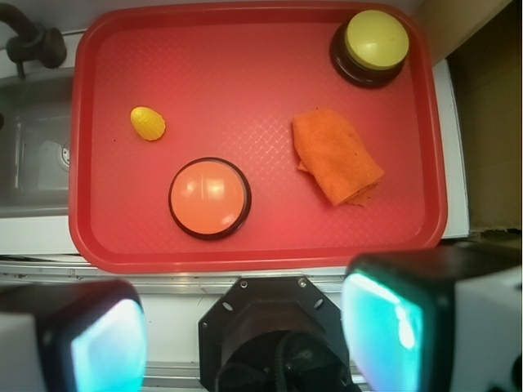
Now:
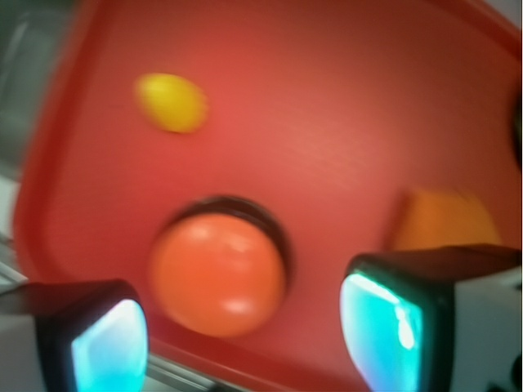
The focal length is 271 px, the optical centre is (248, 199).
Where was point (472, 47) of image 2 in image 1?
[319, 31]
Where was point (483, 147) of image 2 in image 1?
[346, 82]
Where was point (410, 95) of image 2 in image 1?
[292, 70]
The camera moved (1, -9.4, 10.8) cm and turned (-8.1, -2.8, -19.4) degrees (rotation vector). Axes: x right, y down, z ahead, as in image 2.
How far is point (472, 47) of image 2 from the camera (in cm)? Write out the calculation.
Same point in image 1: (319, 31)
Lens distortion: too large to triangulate
Depth ~ 17.5 cm
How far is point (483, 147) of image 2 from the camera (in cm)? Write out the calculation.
Same point in image 1: (346, 82)
Lens distortion: too large to triangulate
Depth ~ 18.0 cm
